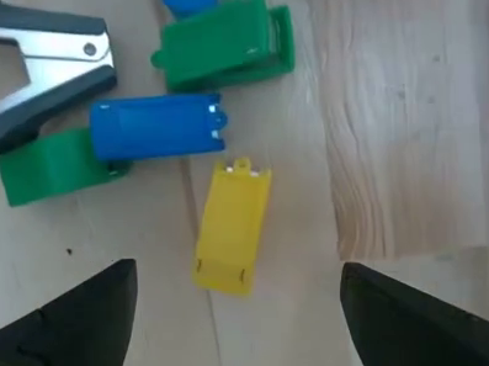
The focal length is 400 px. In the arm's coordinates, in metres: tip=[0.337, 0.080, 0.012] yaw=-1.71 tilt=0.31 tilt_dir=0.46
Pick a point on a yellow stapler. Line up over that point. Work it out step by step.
Yellow stapler: pixel (232, 226)
Where the gripper would land: (243, 272)
Gap right in the picture ~ -0.004 m
Gap up in the picture ~ 0.013 m
Picture right, in the arm's axes = (cos(yaw), sin(yaw)) = (cos(-1.71), sin(-1.71)) = (-0.139, -0.990)
Picture up, in the arm's axes = (-sin(yaw), cos(yaw)) = (0.990, -0.139)
Move = gap right * picture right + gap up * picture up = -0.004 * (-0.139, -0.990) + 0.013 * (0.990, -0.139) = (0.013, 0.002) m
New position = tip + move = (0.337, 0.080) + (0.013, 0.002) = (0.350, 0.082) m
Distance to move = sqrt(0.013**2 + 0.002**2) = 0.013 m
Lined up before moving (within 0.02 m)? 0.013 < 0.02, so yes
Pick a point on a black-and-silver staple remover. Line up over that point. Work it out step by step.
Black-and-silver staple remover: pixel (68, 74)
Where the gripper would land: (243, 272)
Gap right in the picture ~ -0.054 m
Gap up in the picture ~ 0.057 m
Picture right, in the arm's axes = (cos(yaw), sin(yaw)) = (cos(-1.71), sin(-1.71)) = (-0.139, -0.990)
Picture up, in the arm's axes = (-sin(yaw), cos(yaw)) = (0.990, -0.139)
Move = gap right * picture right + gap up * picture up = -0.054 * (-0.139, -0.990) + 0.057 * (0.990, -0.139) = (0.064, 0.046) m
New position = tip + move = (0.337, 0.080) + (0.064, 0.046) = (0.401, 0.126) m
Distance to move = sqrt(0.064**2 + 0.046**2) = 0.079 m
Lined up before moving (within 0.02 m)? 0.079 >= 0.02, so no
